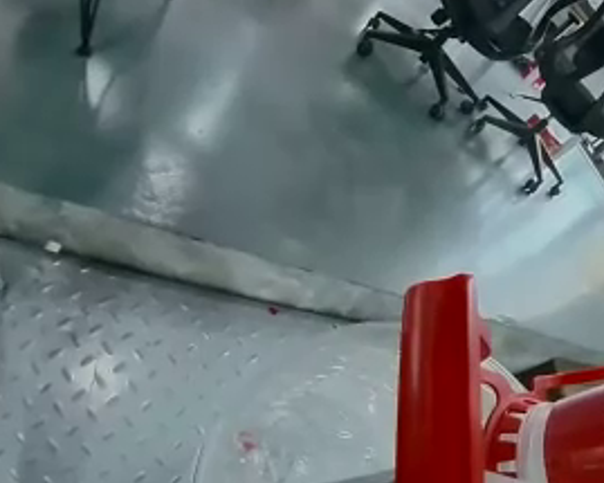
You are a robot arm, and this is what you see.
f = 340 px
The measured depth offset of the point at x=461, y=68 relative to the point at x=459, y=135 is four hundred twenty-two millimetres.
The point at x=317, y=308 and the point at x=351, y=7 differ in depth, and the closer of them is the point at x=317, y=308.
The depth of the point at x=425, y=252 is seven hundred four millimetres.
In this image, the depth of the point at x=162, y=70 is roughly seven hundred twenty millimetres.
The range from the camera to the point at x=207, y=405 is four hundred ninety millimetres.
